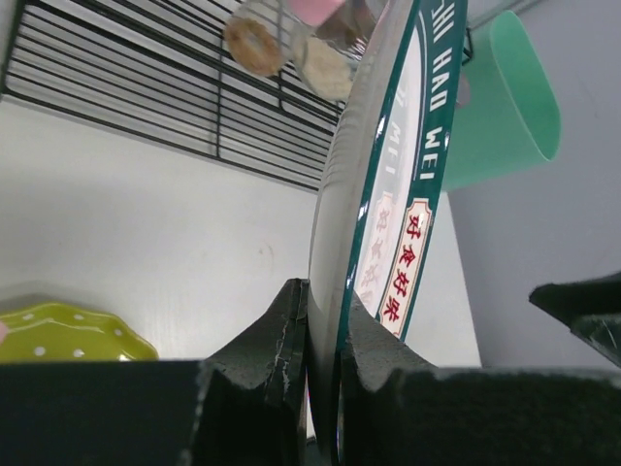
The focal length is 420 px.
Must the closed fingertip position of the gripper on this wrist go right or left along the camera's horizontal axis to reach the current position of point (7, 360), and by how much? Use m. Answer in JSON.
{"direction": "left", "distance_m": 0.244}

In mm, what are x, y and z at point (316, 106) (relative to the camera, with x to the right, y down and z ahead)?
(11, -198, 662)

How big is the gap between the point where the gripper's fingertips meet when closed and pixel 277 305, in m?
0.039

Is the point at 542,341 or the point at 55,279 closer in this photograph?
the point at 55,279

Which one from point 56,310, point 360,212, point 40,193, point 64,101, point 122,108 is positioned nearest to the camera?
point 360,212

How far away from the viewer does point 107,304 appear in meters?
0.402

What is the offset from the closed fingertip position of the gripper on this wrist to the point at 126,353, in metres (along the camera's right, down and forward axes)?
(-0.174, 0.091, 0.242)

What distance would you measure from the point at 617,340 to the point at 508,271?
0.599m

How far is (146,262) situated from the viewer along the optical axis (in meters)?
0.435

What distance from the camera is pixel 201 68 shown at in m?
0.535

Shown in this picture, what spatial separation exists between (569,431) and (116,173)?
0.469m

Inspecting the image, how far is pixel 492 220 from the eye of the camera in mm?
861

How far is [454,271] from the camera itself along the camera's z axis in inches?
32.19

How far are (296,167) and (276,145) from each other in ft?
0.140

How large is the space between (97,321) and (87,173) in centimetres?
14.6

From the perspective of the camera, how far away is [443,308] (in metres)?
0.763

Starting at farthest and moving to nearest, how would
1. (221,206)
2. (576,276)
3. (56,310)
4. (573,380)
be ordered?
(576,276) > (221,206) > (56,310) > (573,380)

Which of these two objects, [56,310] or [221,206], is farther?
[221,206]

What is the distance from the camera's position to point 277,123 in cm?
59.9

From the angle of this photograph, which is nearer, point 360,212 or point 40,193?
point 360,212

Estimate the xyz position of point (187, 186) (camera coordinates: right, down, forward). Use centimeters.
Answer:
(-13.9, -5.2, 48.6)

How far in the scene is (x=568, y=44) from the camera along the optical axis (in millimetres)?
786

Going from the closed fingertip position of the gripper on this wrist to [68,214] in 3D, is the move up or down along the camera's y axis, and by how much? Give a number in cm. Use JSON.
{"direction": "up", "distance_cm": 3.8}

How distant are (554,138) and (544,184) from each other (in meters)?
0.213

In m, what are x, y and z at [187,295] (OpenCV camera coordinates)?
(-0.131, 0.067, 0.455)

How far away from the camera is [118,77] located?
1.514 feet

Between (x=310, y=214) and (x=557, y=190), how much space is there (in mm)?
509
